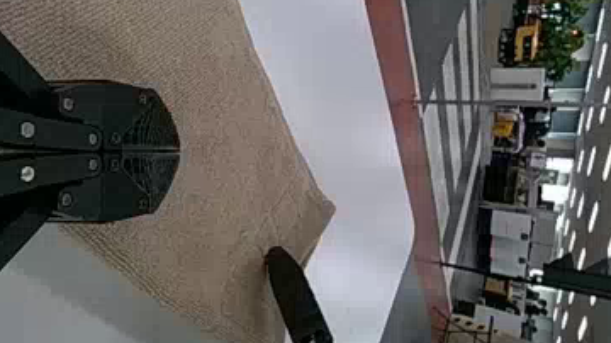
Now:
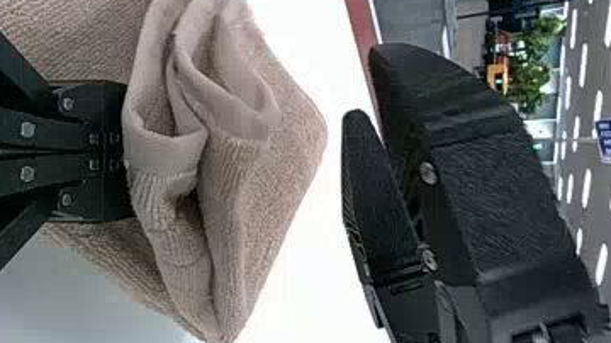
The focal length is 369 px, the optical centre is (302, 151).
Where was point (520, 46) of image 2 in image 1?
[555, 8]
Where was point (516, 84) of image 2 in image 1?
[547, 48]
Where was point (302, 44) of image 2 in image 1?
out of view
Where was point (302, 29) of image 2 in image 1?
out of view
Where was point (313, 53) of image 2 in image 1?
out of view
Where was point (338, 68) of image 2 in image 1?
out of view
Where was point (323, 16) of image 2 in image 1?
out of view
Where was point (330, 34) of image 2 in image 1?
out of view
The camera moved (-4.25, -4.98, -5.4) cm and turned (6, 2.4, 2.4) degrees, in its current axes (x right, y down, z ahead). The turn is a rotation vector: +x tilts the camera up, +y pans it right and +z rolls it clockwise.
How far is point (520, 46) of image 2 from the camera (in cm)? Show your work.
Match in image 1: (555, 8)
Lens distortion: small
Without the rotation = (555, 8) rotated by (-6, -2.4, -2.4) degrees = (520, 45)
Parallax in y = 45 − 46 = -1 px, too small to triangulate
Depth by eye ≈ 1051.1 cm
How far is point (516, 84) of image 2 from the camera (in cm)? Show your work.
Match in image 1: (547, 48)
Lens distortion: small
Without the rotation = (547, 48) rotated by (-6, -2.4, -2.4) degrees = (516, 81)
Parallax in y = 81 − 84 = -3 px, too small to triangulate
Depth by eye ≈ 969.8 cm
